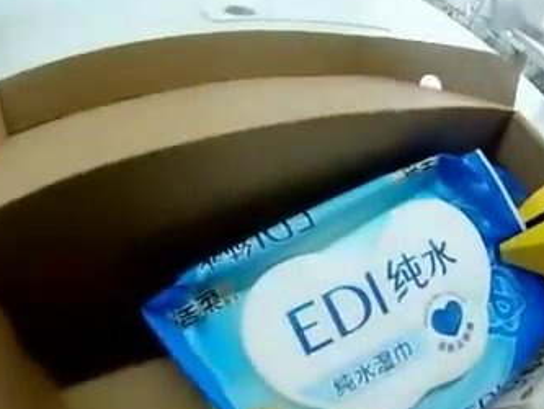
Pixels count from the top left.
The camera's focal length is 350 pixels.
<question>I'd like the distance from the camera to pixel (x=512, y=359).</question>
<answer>113 mm</answer>
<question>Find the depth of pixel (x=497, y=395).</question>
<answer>114 mm</answer>
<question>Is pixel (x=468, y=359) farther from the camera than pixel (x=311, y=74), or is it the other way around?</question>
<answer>pixel (x=311, y=74)</answer>
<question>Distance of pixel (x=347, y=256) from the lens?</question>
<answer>126 mm</answer>
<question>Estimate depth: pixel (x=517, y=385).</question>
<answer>109 mm</answer>
